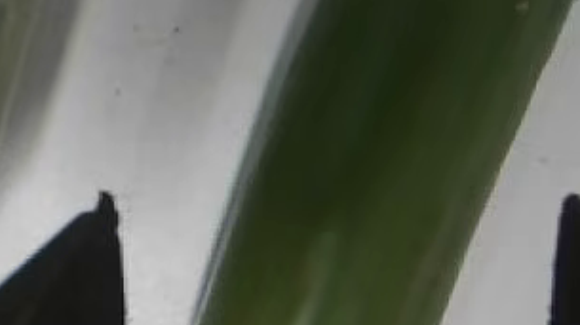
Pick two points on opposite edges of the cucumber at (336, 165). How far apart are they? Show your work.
Physical size ≈ 4.2 cm
Edge pixels: (254, 132), (478, 222)
Size in pixels = √((478 - 254)² + (222 - 132)²) = 241 px
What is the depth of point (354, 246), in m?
0.147
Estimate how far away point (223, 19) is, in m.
0.180
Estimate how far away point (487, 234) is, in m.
0.193
